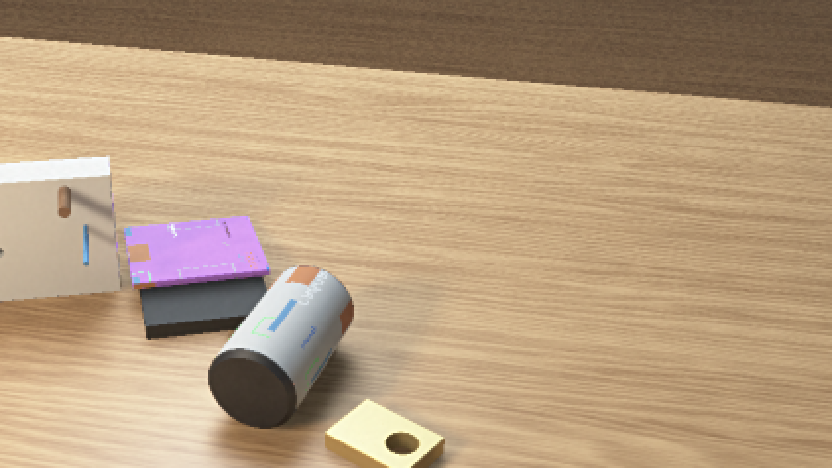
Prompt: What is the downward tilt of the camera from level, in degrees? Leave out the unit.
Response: 30

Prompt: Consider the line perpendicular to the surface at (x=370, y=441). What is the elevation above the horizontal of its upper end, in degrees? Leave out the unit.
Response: 89

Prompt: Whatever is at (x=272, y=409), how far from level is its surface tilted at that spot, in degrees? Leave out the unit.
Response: 89

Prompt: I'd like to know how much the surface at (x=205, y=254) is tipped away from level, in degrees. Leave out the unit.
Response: 8

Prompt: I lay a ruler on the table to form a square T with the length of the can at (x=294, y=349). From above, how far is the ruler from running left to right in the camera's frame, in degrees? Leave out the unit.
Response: 16

